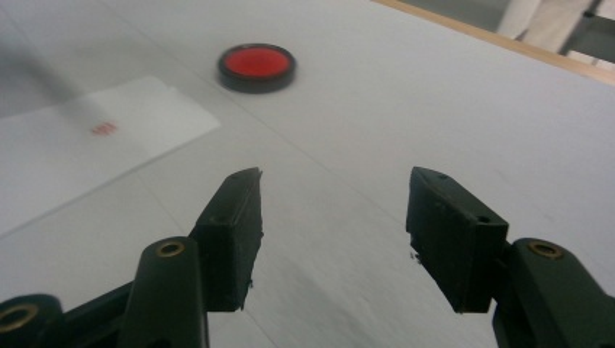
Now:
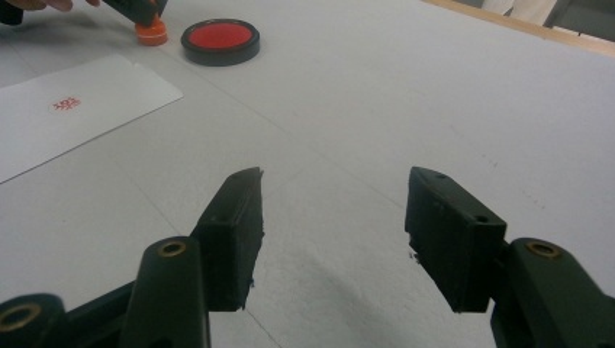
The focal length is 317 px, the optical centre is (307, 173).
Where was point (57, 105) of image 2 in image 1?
[94, 131]
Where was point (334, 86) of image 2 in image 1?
[374, 120]
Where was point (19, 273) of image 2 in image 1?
hidden
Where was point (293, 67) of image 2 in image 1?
[331, 97]
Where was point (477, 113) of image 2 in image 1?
[524, 156]
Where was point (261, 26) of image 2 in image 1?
[297, 53]
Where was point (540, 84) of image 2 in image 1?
[585, 126]
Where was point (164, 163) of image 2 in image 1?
[206, 199]
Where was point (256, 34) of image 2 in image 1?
[293, 61]
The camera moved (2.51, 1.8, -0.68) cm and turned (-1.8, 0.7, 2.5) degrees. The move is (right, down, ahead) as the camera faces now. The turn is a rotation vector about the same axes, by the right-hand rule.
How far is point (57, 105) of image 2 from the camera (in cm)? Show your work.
Match in image 1: (94, 131)
Lens distortion: small
Corrected for the turn = (94, 131) rotated by (1.8, -0.7, -2.5) degrees = (86, 130)
Parallax in x = 86 - 57 = 29 px
Pixels from centre = 86 - 307 = -221 px
Depth = (focal length · move right - pixels from centre · move ahead) / parallax = (317 · 2.51 - (-221) · (-0.68)) / 29 = (795.67 - 150.28) / 29 = 645.39 / 29 = 22.3 cm
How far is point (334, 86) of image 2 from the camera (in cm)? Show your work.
Match in image 1: (374, 120)
Lens distortion: small
Corrected for the turn = (374, 120) rotated by (1.8, -0.7, -2.5) degrees = (368, 107)
Parallax in x = 368 - 334 = 34 px
Pixels from centre = 368 - 307 = 61 px
Depth = (focal length · move right - pixels from centre · move ahead) / parallax = (317 · 2.51 - 61 · (-0.68)) / 34 = (795.67 - (-41.48)) / 34 = 837.15 / 34 = 24.6 cm
